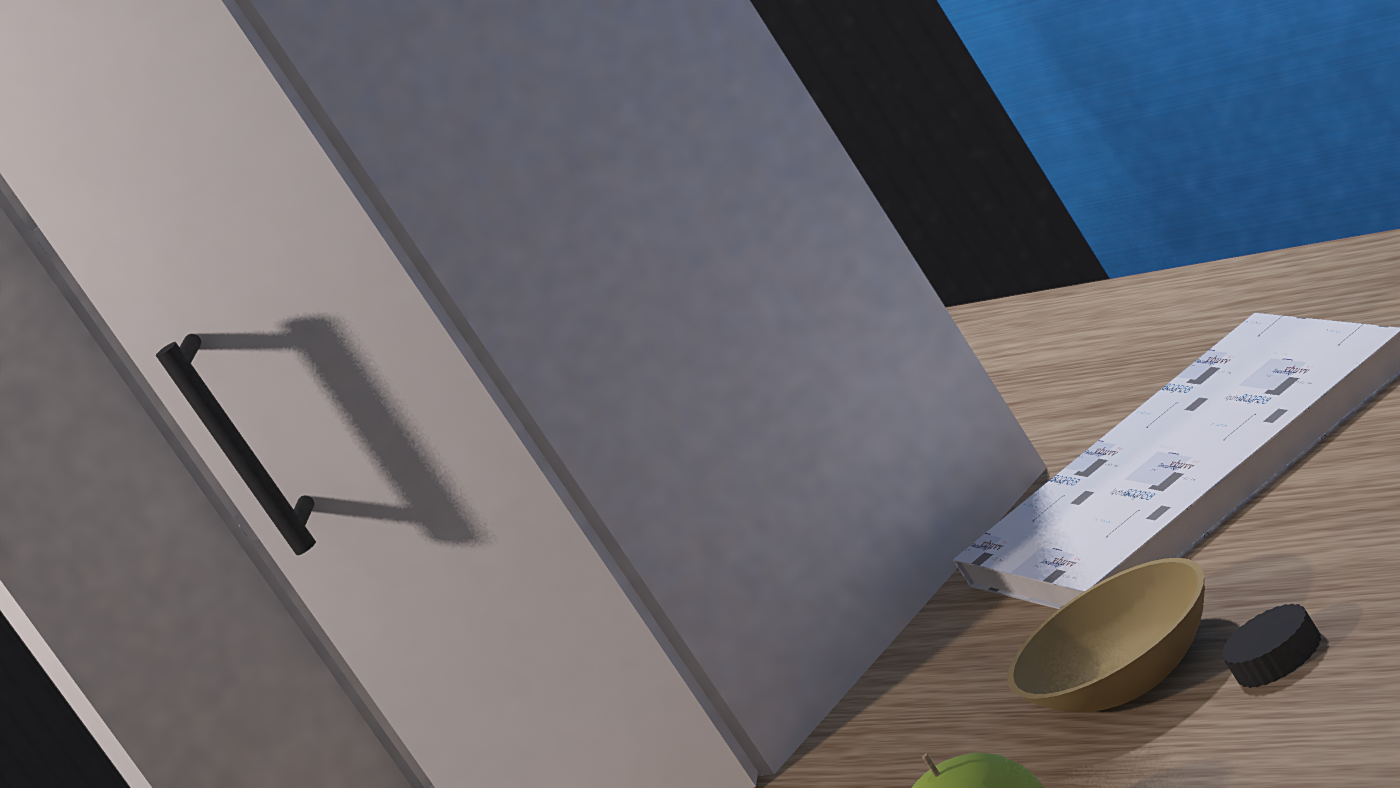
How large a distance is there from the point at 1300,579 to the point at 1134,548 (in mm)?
107

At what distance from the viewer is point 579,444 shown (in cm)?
189.7

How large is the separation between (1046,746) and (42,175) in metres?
0.508

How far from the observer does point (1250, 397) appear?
6.426ft

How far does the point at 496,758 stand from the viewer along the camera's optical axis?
6.367ft

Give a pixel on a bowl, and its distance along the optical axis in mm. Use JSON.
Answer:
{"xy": [1112, 639], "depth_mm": 1835}

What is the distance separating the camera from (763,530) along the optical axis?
1958mm

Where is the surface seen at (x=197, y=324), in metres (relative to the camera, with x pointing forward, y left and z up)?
(1.870, 0.225, 0.031)

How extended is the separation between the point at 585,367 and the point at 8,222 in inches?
12.83

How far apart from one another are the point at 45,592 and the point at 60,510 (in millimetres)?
43

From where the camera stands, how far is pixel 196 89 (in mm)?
1827

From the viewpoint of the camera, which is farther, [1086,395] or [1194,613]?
[1086,395]

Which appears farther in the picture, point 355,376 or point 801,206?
point 801,206

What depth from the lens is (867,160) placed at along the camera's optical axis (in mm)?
4814

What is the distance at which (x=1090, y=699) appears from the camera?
5.798 ft

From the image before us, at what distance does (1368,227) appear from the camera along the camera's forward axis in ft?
7.923

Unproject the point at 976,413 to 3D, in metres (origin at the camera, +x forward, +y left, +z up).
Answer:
(2.055, -0.136, -0.010)

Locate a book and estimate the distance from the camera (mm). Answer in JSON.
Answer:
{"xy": [1186, 457], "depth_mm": 1940}

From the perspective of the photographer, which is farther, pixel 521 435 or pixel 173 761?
pixel 173 761
